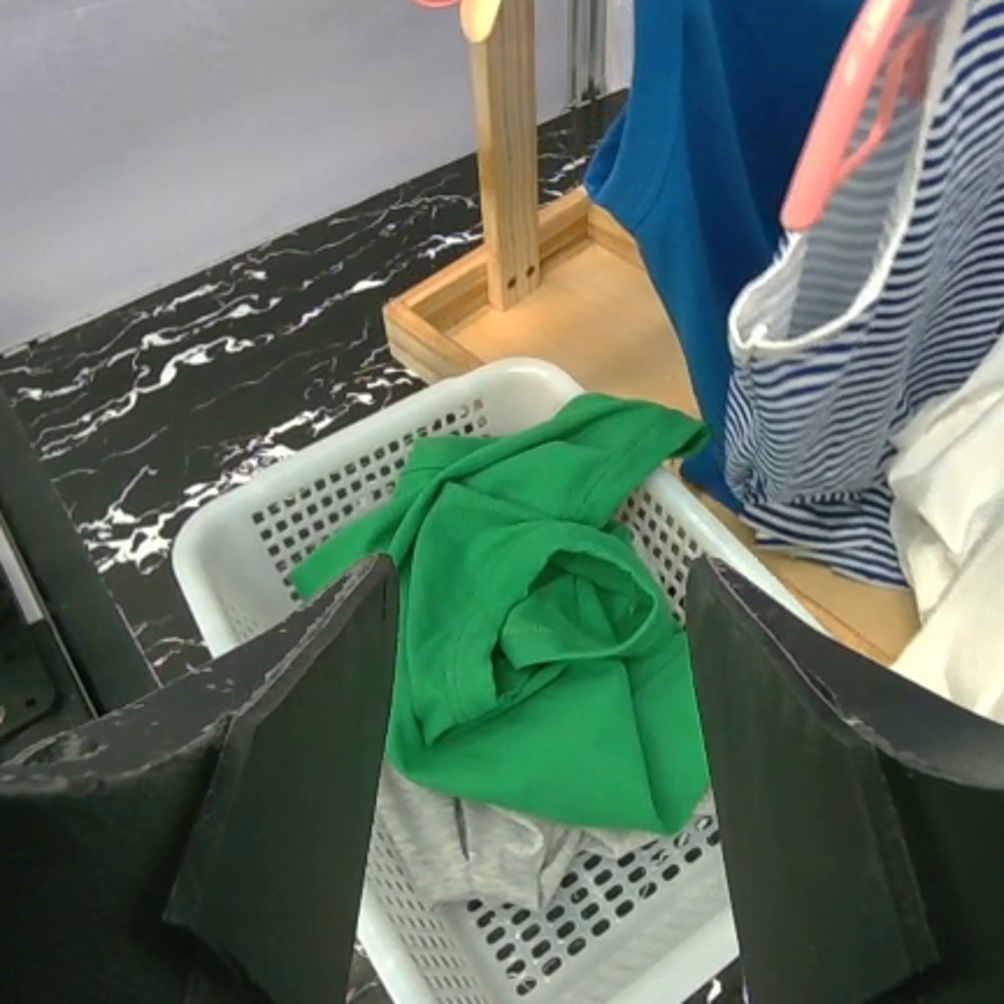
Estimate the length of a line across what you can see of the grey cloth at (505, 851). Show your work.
True size ≈ 4.6 cm
Edges: (492, 903), (516, 811)
Apparent size = √((516 - 492)² + (903 - 811)²) = 95 px
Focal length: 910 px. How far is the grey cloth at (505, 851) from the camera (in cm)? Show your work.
Distance = focal length · true size / apparent size = 910 · 4.6 / 95 = 44.1 cm
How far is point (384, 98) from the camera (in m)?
0.901
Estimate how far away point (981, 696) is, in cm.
36.0
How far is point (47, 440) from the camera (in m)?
0.700
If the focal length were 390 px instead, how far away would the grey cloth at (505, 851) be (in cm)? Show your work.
Distance = focal length · true size / apparent size = 390 · 4.6 / 95 = 18.9 cm
